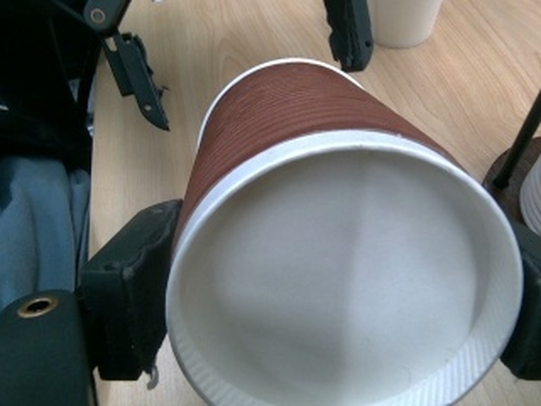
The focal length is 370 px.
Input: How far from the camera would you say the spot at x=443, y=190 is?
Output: around 6.0 centimetres
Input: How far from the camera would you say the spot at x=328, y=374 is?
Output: around 7.4 centimetres
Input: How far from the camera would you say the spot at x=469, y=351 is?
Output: around 7.1 centimetres
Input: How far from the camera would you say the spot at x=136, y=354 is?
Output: around 7.0 centimetres
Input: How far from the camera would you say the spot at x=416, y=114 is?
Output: around 25.8 centimetres
